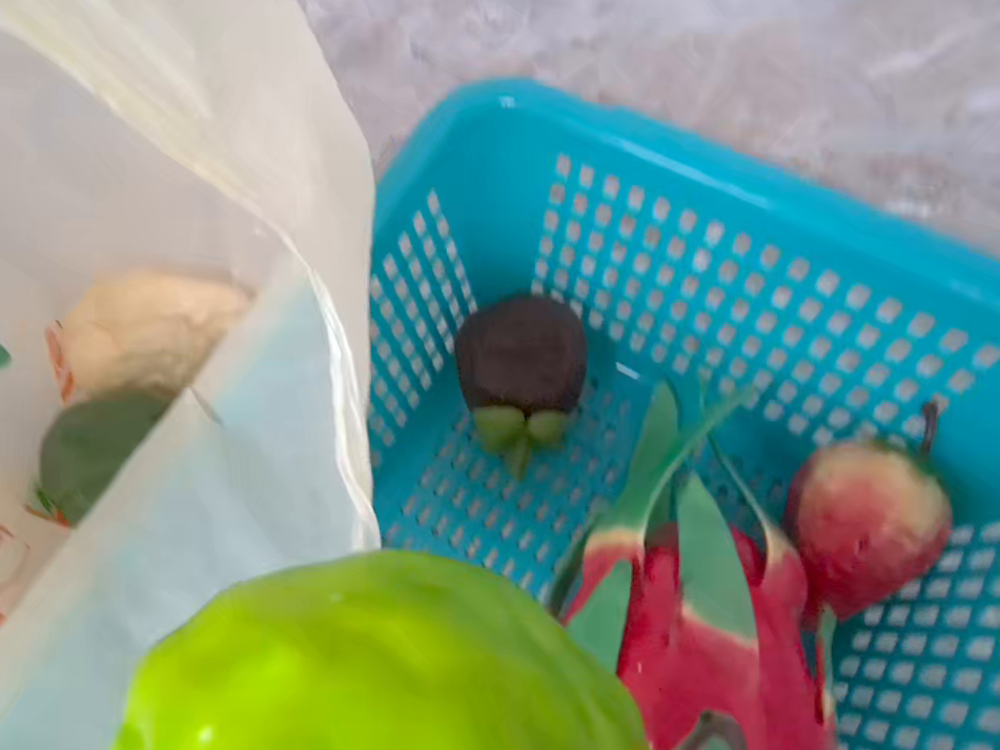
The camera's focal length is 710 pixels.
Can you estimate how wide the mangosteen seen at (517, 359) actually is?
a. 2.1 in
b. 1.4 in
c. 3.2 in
a.
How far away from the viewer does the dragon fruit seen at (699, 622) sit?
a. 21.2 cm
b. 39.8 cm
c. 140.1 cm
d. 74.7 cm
a.
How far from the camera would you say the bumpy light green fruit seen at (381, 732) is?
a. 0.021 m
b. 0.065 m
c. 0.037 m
b.
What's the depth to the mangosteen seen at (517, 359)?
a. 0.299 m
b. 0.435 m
a.
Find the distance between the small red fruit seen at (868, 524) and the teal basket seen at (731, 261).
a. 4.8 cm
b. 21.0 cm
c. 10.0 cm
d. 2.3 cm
c.
